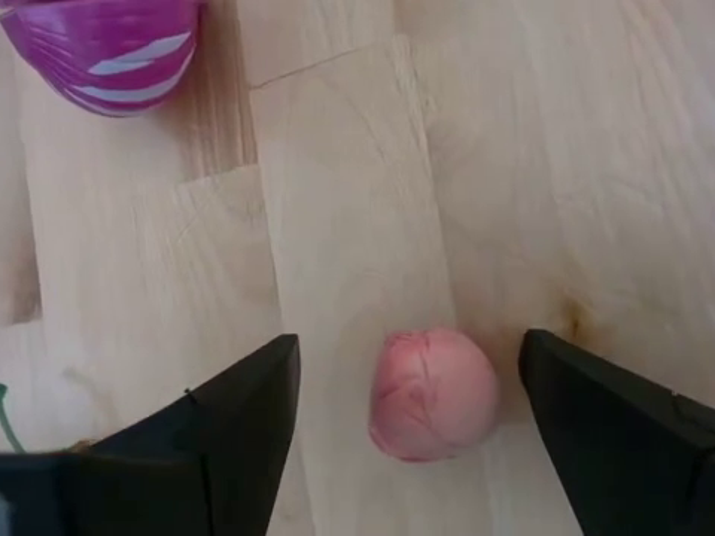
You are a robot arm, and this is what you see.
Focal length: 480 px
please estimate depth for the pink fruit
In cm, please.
9.6cm
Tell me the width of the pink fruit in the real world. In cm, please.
2.7cm
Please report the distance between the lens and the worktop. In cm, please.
10.5cm
